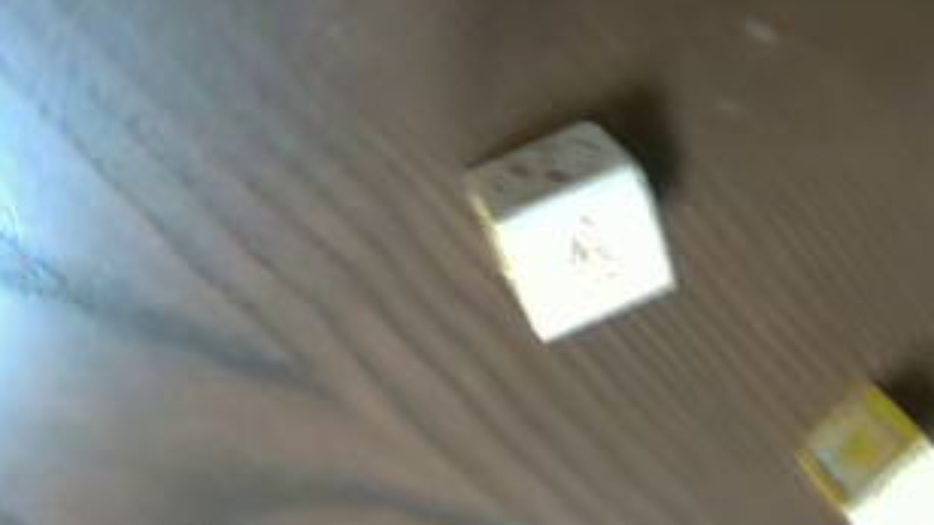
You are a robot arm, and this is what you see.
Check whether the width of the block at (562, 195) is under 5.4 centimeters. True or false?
true
